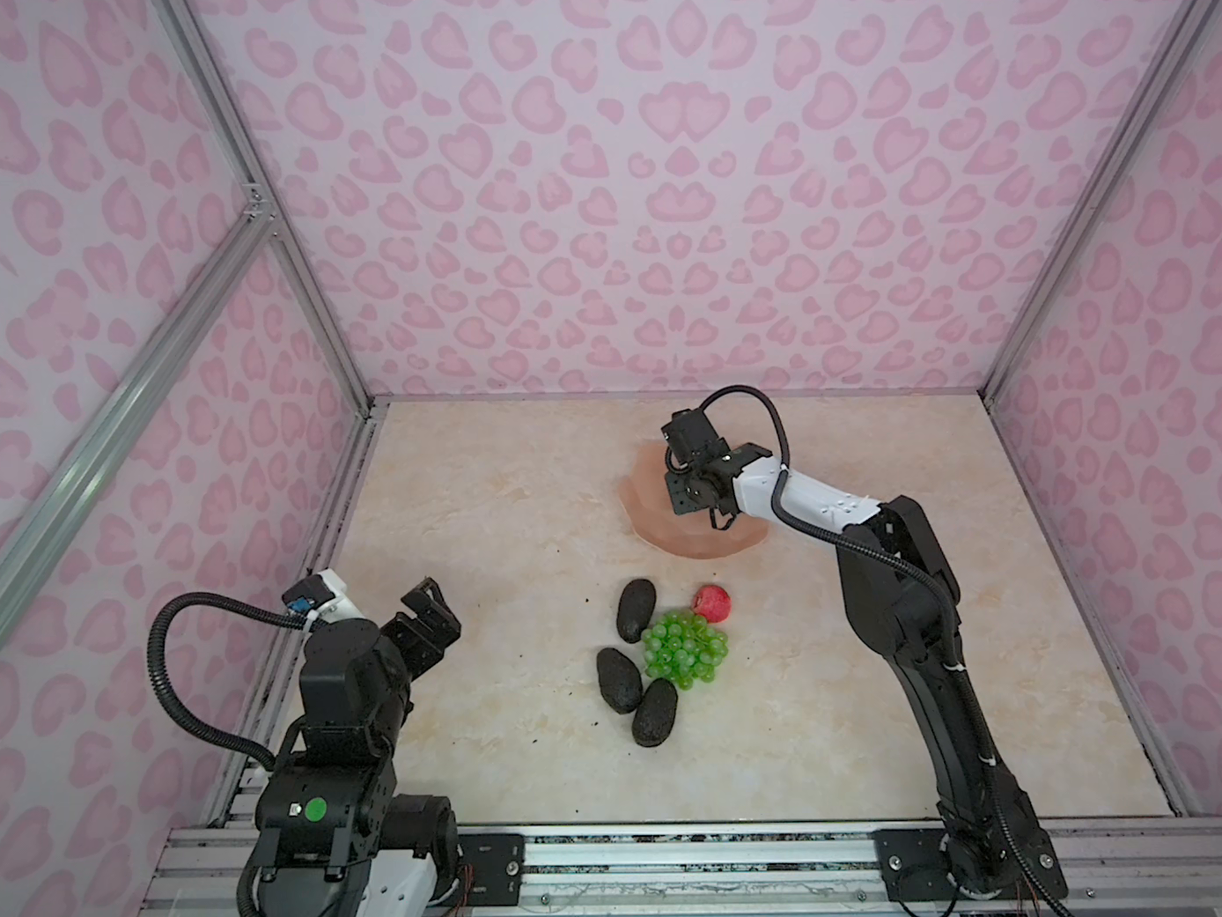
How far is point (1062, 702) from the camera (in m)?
0.873
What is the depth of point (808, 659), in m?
0.913
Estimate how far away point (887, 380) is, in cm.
125.1
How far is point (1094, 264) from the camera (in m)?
0.996
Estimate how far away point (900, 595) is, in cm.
60.5
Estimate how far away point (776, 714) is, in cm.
86.2
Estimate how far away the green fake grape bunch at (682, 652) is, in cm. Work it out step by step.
Real span: about 10.4 cm
Opposite edges: (654, 623), (711, 680)
Span in the image = sqrt((711 - 654)^2 + (680 - 623)^2) = 81 px
Focal length: about 660 px
Depth = focal length * real span / span in the image = 660 * 10.4 / 81 = 84.7 cm
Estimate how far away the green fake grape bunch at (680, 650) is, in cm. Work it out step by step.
Real span: about 9.8 cm
Opposite edges: (654, 677), (707, 624)
Span in the image = sqrt((707 - 654)^2 + (677 - 624)^2) = 75 px
Depth = focal length * real span / span in the image = 660 * 9.8 / 75 = 86.2 cm
